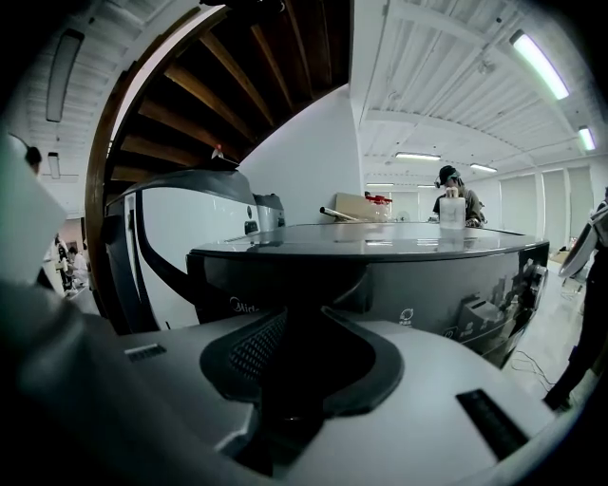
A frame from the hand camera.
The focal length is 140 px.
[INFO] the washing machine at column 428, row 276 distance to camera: 0.090m.
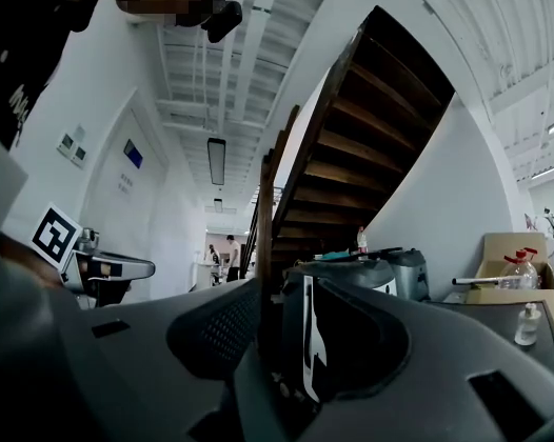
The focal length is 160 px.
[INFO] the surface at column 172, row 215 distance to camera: 2.194m.
